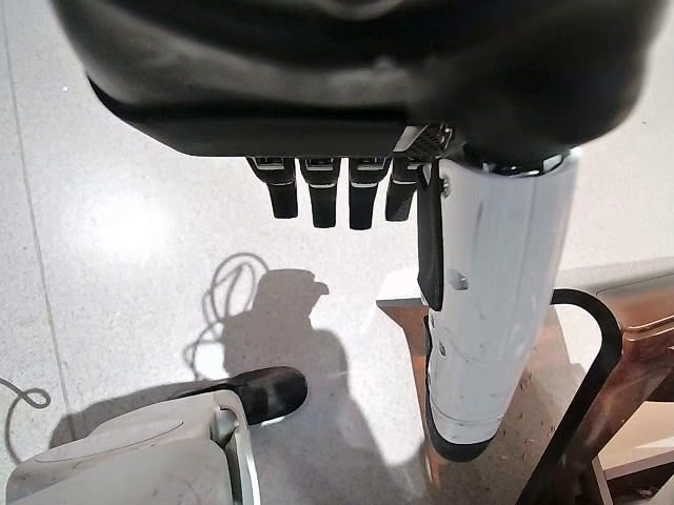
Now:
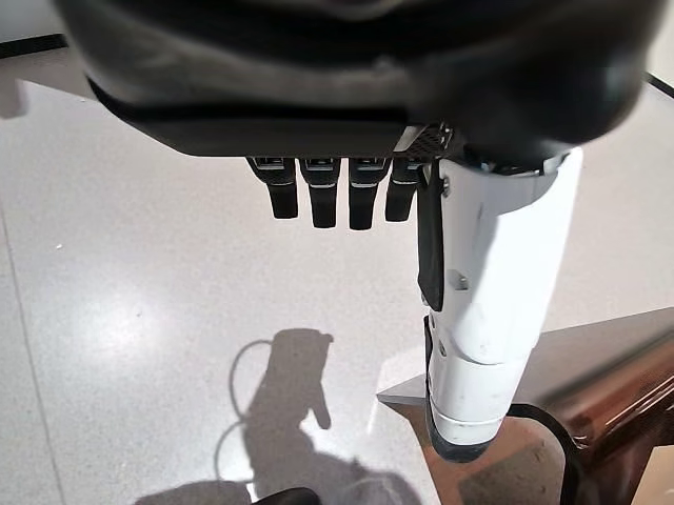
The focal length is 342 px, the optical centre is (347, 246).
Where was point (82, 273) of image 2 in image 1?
[91, 123]
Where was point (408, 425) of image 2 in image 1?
[401, 333]
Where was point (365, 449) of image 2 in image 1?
[356, 346]
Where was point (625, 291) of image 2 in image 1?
[646, 255]
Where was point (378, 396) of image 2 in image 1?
[377, 301]
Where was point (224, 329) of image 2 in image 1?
[233, 209]
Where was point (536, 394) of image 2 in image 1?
[572, 285]
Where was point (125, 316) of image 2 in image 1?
[133, 175]
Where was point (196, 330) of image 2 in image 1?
[204, 204]
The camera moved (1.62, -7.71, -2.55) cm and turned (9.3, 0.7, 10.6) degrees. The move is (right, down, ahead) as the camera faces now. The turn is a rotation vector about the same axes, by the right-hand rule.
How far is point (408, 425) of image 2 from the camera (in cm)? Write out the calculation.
In image 1: (401, 333)
Lens distortion: small
With the camera's turn undone = (401, 333) rotated by (-9.3, -0.7, -10.6) degrees = (421, 383)
Parallax in y = 383 - 425 = -42 px
Pixels from centre = 383 - 246 = 137 px
Depth = (focal length × move down - pixels from centre × move ahead) / parallax = (342 × (-7.71) - 137 × (-2.55)) / (-42) = (-2636.82 - (-349.35)) / (-42) = -2287.47 / (-42) = 54.5 cm
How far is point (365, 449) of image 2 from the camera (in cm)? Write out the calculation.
In image 1: (356, 346)
Lens distortion: small
With the camera's turn undone = (356, 346) rotated by (-9.3, -0.7, -10.6) degrees = (377, 406)
Parallax in y = 406 - 449 = -43 px
Pixels from centre = 406 - 246 = 160 px
Depth = (focal length × move down - pixels from centre × move ahead) / parallax = (342 × (-7.71) - 160 × (-2.55)) / (-43) = (-2636.82 - (-408)) / (-43) = -2228.82 / (-43) = 51.8 cm
